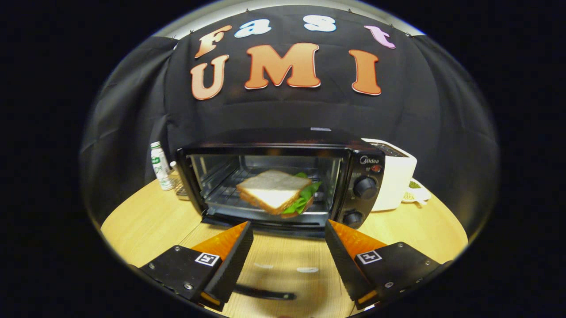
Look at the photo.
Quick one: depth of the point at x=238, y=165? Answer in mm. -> approx. 371 millimeters
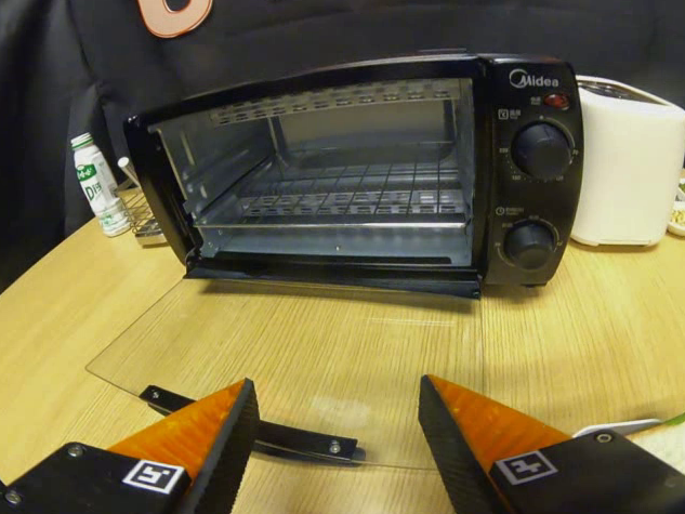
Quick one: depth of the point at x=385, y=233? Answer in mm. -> approx. 278 millimeters
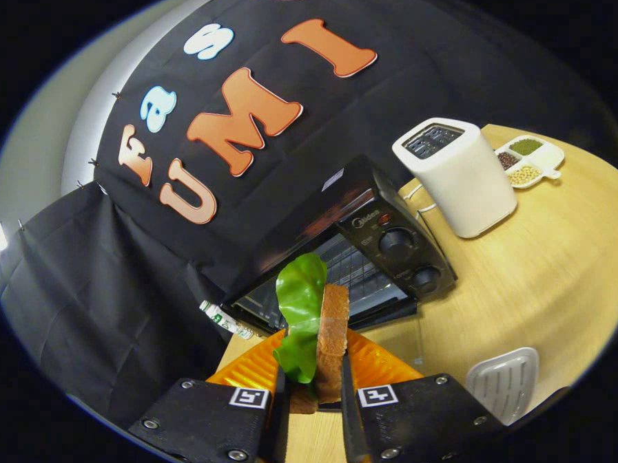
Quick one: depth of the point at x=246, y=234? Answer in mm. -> approx. 834 millimeters
